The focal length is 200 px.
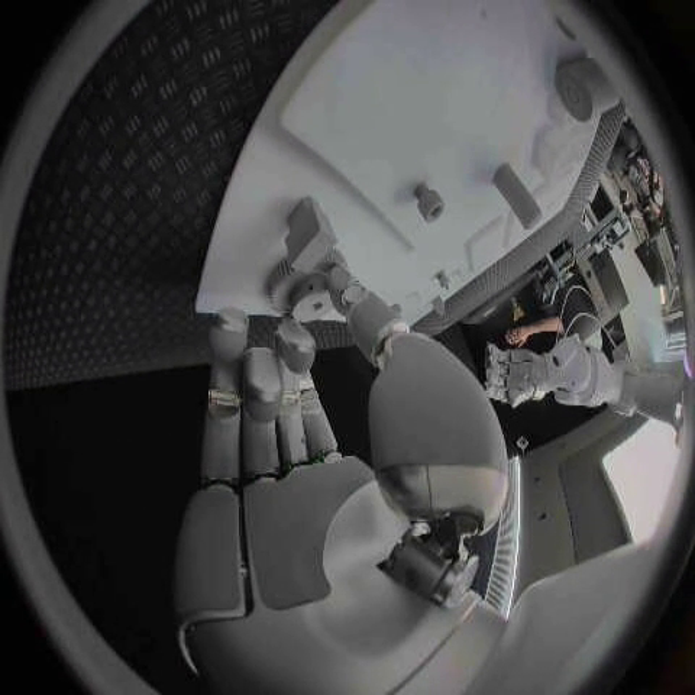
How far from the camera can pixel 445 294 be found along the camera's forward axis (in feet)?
1.075

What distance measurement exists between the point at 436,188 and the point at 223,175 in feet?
0.354

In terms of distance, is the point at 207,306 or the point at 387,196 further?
the point at 207,306

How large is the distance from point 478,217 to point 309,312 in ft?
0.545

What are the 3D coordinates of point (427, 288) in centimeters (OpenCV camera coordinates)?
(12.4, -6.7, 26.2)

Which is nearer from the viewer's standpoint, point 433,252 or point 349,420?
point 433,252

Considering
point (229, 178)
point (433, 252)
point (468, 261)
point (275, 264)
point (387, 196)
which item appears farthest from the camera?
point (468, 261)

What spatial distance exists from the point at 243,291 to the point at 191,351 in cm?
8.3

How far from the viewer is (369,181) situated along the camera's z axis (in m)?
0.076

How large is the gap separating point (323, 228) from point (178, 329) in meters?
0.129

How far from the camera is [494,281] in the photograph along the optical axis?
42.6cm

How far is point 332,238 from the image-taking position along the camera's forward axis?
0.079 meters

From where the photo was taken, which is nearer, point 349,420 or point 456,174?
point 456,174

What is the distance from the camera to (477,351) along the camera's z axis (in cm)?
245.6

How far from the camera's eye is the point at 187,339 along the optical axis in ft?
0.436

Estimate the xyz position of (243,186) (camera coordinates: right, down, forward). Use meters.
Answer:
(-0.041, -0.054, 0.065)

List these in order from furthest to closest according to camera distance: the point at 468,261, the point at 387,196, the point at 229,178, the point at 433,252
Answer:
the point at 468,261 → the point at 433,252 → the point at 387,196 → the point at 229,178

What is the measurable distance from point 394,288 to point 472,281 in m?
0.250

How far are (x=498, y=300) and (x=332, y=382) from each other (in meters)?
1.370

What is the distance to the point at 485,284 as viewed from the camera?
41.4 cm

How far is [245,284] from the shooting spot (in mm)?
115

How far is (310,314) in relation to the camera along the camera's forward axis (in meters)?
0.140

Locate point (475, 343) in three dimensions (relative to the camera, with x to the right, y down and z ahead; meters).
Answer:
(1.959, -0.032, 2.469)
